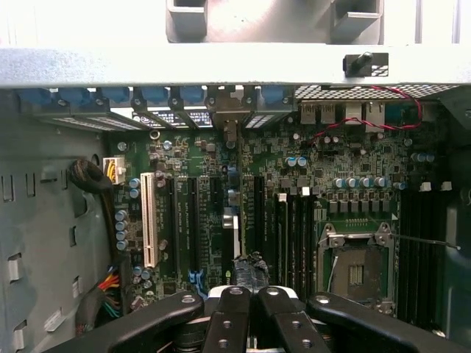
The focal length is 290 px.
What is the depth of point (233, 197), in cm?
21.4
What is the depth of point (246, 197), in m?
0.277
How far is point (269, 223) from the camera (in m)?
0.279
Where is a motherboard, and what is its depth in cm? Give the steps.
Position in the image: (204, 198)
Edges: (115, 208), (400, 214)
Apparent size = √((400 - 115)² + (214 - 208)²) = 285 px
Physical size ≈ 27.7 cm
Distance from the camera = focal length · physical size / apparent size = 290 · 27.7 / 285 = 28.2 cm
